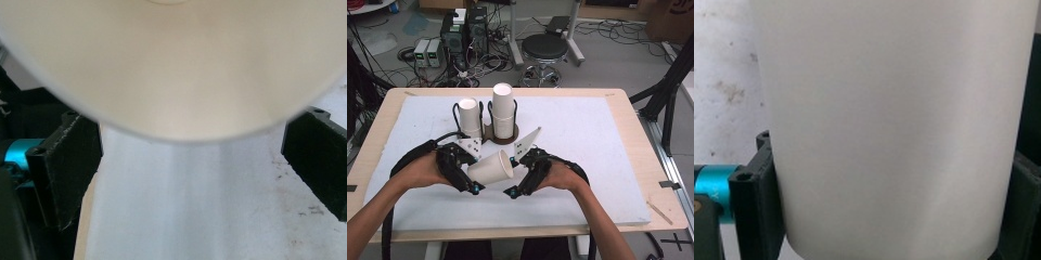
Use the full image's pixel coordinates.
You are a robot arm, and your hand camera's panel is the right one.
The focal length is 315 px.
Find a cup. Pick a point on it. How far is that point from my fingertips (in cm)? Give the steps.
Where the fingertips would meet: at (880, 166), depth ≈ 11.4 cm
Cup: at (892, 117), depth ≈ 6.1 cm
Forward = object depth − fingertip depth = 6.1 − 11.4 = -5.3 cm
Right of the fingertips ≈ -0.2 cm
Down from the fingertips ≈ -1.3 cm
Straight-line distance = √(forward² + right² + down²) = √((-5.3)² + (-0.2)² + (-1.3)²) = 5.5 cm
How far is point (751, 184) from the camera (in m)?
0.07
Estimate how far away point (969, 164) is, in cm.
6.6
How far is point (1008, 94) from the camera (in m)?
0.07
